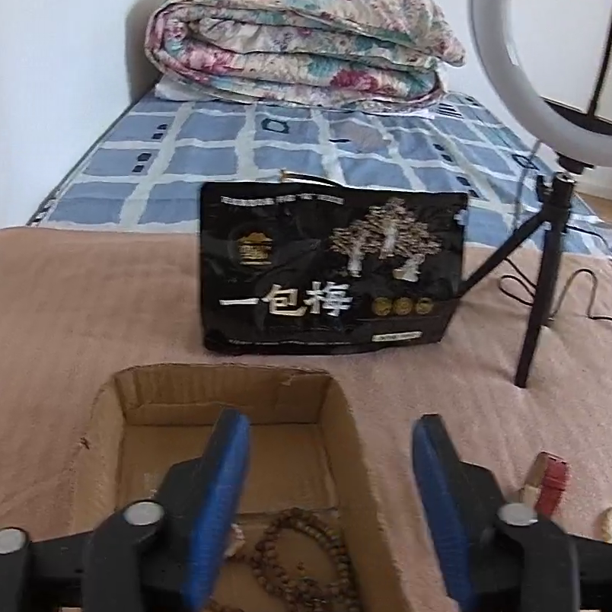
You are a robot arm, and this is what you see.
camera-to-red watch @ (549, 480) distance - 29.5 centimetres
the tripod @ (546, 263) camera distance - 40.8 centimetres
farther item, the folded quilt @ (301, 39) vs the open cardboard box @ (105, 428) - the folded quilt
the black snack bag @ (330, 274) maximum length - 23.2 centimetres
